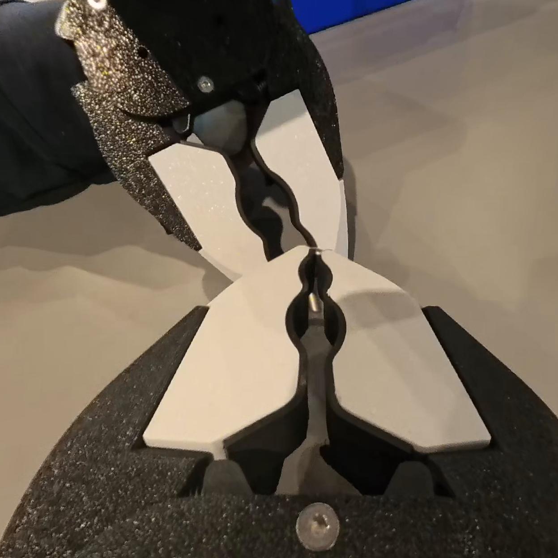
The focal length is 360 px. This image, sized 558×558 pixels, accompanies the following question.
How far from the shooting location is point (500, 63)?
0.254 m

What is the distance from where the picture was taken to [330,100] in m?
0.148

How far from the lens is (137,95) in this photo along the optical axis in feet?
0.458

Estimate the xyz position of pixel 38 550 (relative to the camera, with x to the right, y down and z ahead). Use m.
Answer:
(-0.032, 0.037, 0.054)

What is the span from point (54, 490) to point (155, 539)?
0.022 m

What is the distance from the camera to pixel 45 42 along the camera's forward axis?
0.195 meters

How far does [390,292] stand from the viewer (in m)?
0.097

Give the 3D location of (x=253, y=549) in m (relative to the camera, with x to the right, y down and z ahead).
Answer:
(-0.003, 0.035, 0.047)

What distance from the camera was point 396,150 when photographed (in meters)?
0.228

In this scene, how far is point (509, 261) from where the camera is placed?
171 millimetres

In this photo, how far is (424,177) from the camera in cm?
21.1

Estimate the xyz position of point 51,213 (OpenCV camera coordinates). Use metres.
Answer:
(-0.147, -0.043, 0.258)

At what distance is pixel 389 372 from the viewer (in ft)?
0.242
